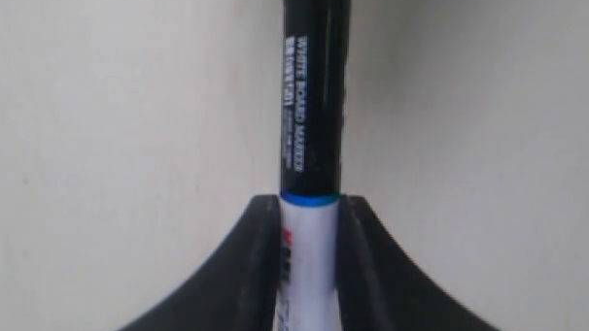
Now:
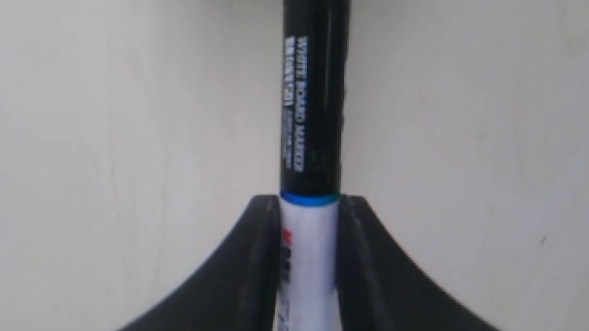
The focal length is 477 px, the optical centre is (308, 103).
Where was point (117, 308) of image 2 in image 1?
hidden
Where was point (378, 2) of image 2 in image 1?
[480, 26]
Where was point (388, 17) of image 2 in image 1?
[489, 42]
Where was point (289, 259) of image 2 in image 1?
moved
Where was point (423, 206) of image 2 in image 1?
[510, 234]
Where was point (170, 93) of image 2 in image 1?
[262, 105]
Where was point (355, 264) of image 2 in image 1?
on the gripper
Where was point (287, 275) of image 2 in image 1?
moved
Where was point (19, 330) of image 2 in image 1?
out of view
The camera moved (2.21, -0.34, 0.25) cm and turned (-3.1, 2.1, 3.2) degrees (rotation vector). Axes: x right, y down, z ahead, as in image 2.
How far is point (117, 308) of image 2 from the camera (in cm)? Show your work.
Match in image 1: hidden, so can't triangulate
Estimated depth ~ 17.8 cm
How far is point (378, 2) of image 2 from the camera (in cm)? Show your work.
Match in image 1: (480, 26)
Lens distortion: small
Corrected for the turn = (480, 26) rotated by (3.1, -2.1, -3.2) degrees = (457, -9)
Disparity in x = 457 - 378 = 79 px
Pixels from centre = 457 - 308 = 149 px
Depth = (focal length * move right - pixels from centre * move ahead) / disparity = (477 * 2.21 - 149 * 0.25) / 79 = (1054.17 - 37.25) / 79 = 1016.92 / 79 = 12.9 cm
